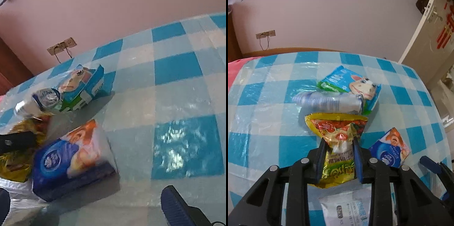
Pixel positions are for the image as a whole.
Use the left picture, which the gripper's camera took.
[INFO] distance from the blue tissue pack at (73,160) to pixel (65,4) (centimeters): 150
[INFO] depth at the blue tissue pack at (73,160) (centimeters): 14
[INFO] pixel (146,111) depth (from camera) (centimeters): 19
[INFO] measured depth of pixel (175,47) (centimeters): 25
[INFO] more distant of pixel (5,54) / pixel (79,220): pixel (5,54)
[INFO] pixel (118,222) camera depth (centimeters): 12
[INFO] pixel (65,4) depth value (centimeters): 129
